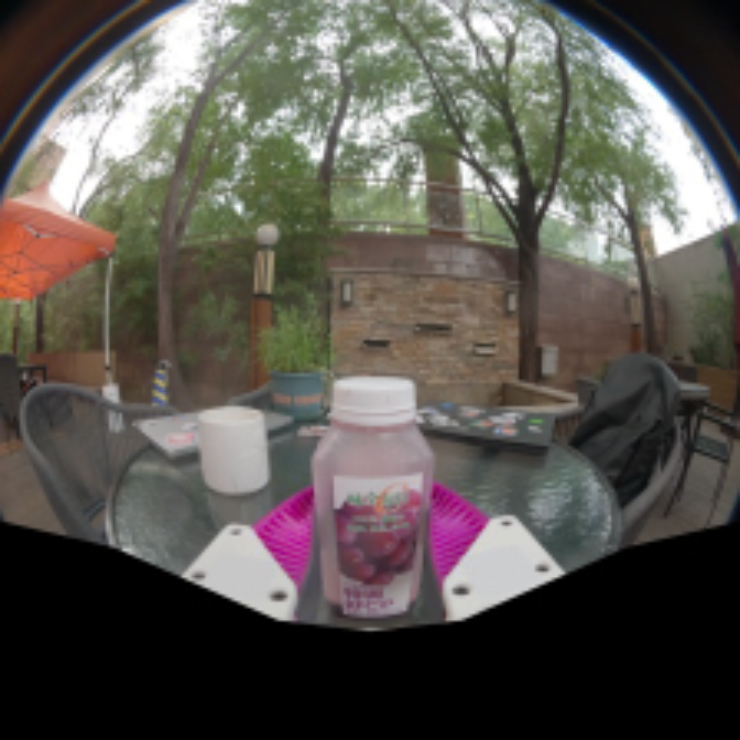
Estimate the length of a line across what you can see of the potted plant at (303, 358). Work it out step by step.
Real size: about 14.9 cm
Endpoints: (270, 367), (327, 352)
Apparent size = sqrt((327 - 270)^2 + (367 - 352)^2) = 59 px
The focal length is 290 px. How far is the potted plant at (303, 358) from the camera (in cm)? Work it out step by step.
Distance from the camera = focal length * real size / apparent size = 290 * 14.9 / 59 = 73.2 cm
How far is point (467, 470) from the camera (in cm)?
40.0
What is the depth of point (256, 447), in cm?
32.4
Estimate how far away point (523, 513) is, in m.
0.261
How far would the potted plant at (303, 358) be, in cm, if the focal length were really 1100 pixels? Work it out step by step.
Distance from the camera = focal length * real size / apparent size = 1100 * 14.9 / 59 = 277.8 cm
